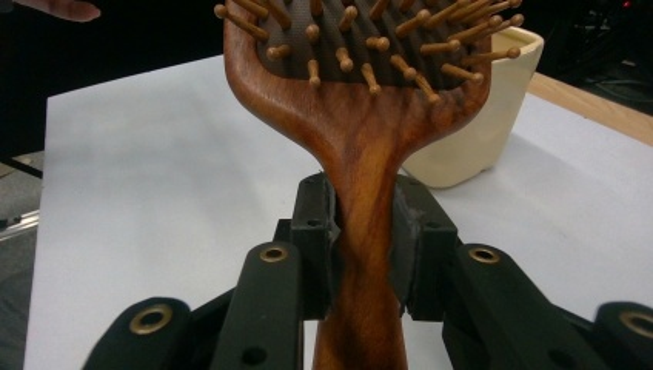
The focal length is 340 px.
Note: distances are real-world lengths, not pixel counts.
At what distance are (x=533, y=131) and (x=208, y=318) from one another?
36.2 cm

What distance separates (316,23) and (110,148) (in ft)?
1.118

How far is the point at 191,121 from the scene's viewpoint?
1.231 feet

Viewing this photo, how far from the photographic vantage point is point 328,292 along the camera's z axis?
7.2 cm

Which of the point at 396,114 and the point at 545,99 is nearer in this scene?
the point at 396,114

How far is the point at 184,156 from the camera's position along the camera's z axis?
0.327 meters

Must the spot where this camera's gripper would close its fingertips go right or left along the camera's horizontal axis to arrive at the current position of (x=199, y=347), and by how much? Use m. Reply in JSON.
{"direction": "left", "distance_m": 0.032}

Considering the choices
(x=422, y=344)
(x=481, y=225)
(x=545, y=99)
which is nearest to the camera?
(x=422, y=344)

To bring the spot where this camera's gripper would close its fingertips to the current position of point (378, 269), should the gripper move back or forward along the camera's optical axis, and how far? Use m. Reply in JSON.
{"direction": "back", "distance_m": 0.033}

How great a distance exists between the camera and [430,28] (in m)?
0.084

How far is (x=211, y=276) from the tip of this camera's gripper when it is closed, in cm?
15.5

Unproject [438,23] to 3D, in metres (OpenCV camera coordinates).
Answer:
(0.028, -0.040, 0.084)

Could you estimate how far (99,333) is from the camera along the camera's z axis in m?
0.202

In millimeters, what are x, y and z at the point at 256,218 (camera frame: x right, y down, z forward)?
(-55, 27, 265)

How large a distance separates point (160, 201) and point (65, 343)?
118 millimetres

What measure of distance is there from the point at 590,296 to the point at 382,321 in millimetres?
199

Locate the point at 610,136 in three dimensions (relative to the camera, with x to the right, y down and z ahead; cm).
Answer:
(27.6, -4.7, 32.2)

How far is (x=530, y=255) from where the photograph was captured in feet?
0.750

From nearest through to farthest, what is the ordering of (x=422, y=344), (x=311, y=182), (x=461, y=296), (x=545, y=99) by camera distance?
(x=461, y=296), (x=311, y=182), (x=422, y=344), (x=545, y=99)

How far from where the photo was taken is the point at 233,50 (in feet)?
0.274

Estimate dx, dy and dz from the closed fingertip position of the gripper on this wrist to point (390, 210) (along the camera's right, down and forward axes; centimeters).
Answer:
(0.7, 0.0, -3.1)

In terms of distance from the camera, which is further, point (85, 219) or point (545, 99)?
point (545, 99)

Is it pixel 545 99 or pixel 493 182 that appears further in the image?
pixel 545 99

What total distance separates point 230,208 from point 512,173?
0.794 ft

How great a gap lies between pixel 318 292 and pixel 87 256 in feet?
0.812

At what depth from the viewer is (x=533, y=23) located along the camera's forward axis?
1289mm

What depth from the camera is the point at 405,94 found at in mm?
82
